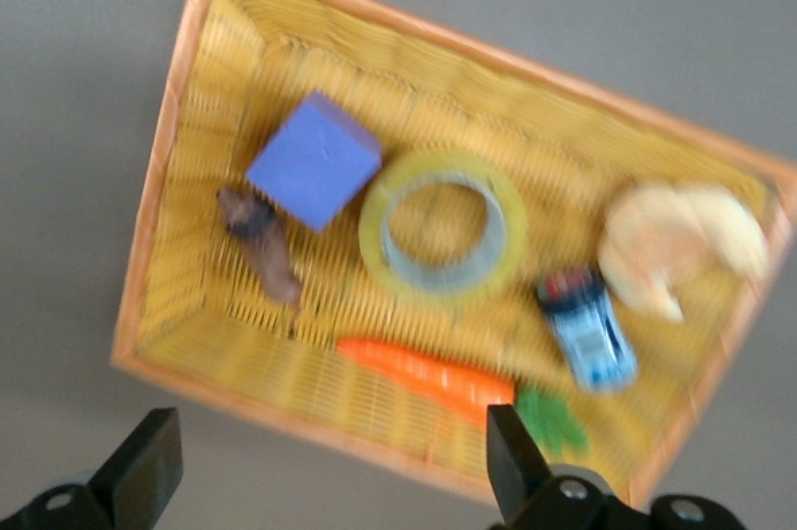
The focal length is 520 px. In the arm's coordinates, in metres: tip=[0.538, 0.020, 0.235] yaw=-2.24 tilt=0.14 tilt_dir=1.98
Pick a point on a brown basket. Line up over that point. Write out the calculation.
Brown basket: at (268, 34)
Going straight down, the gripper lands at: (368, 245)
Error right in the image ≈ -0.067 m
Error up in the image ≈ 0.138 m
Image right, in the arm's axes = (cos(yaw), sin(yaw)) = (cos(-2.24), sin(-2.24)) = (-0.620, -0.784)
Image up, in the arm's axes = (-sin(yaw), cos(yaw)) = (0.784, -0.620)
Move = error right × image right + error up × image up = -0.067 × (-0.620, -0.784) + 0.138 × (0.784, -0.620) = (0.150, -0.033) m
New position = tip + move = (0.538, 0.020) + (0.150, -0.033) = (0.688, -0.013) m
Distance to move = √(0.150² + (-0.033)²) = 0.154 m
Lined up to begin with (within 0.02 m)? 0.154 ≥ 0.02, so no
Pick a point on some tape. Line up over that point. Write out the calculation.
Tape: at (478, 276)
Going straight down, the gripper lands at: (368, 245)
Error right in the image ≈ 0.074 m
Error up in the image ≈ -0.024 m
Image right, in the arm's axes = (cos(yaw), sin(yaw)) = (cos(-2.24), sin(-2.24)) = (-0.620, -0.784)
Image up, in the arm's axes = (-sin(yaw), cos(yaw)) = (0.784, -0.620)
Move = error right × image right + error up × image up = 0.074 × (-0.620, -0.784) + (-0.024) × (0.784, -0.620) = (-0.065, -0.043) m
New position = tip + move = (0.538, 0.020) + (-0.065, -0.043) = (0.473, -0.023) m
Distance to move = √((-0.065)² + (-0.043)²) = 0.078 m
Lined up to begin with (within 0.02 m)? 0.078 ≥ 0.02, so no
